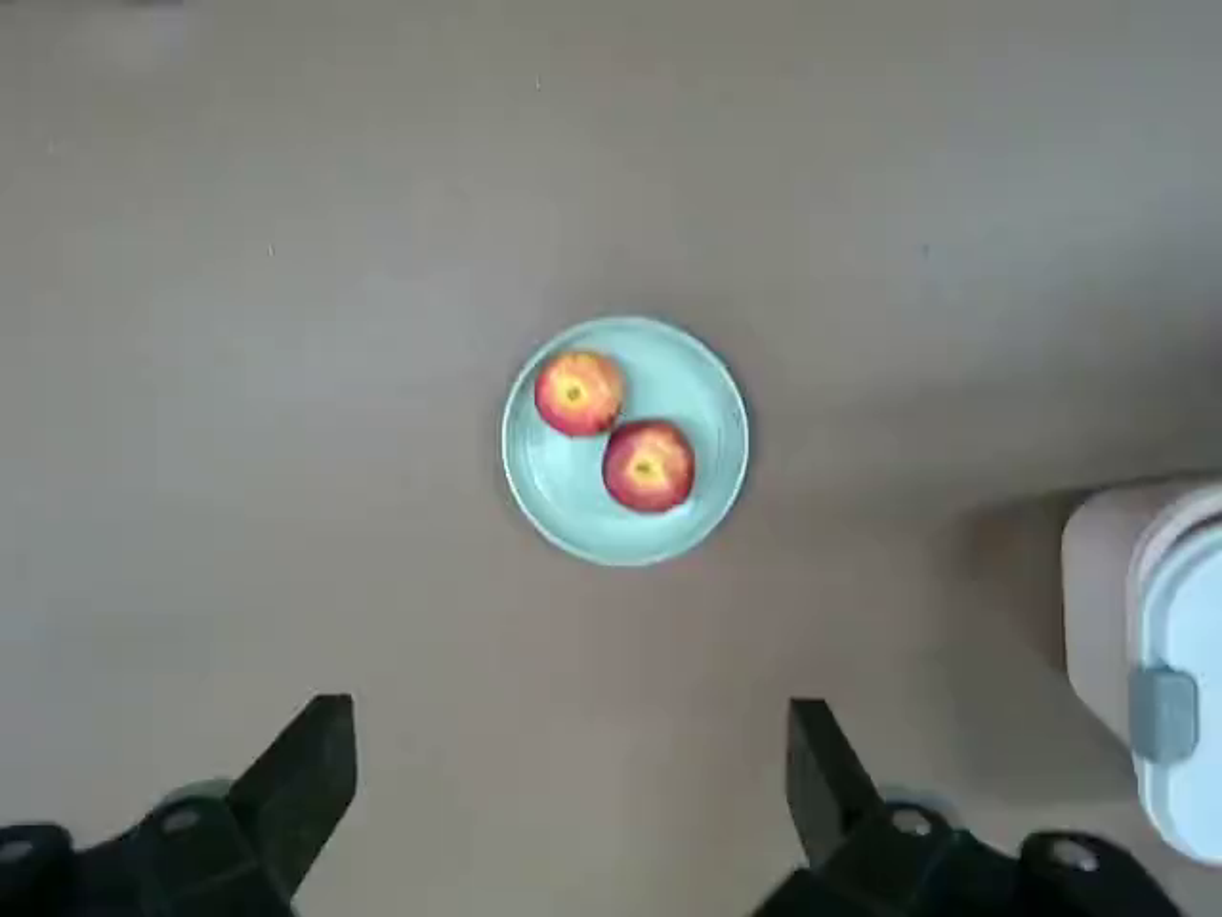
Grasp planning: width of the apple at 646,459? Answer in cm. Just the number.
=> 6.8
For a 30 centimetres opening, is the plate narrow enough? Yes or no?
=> Yes.
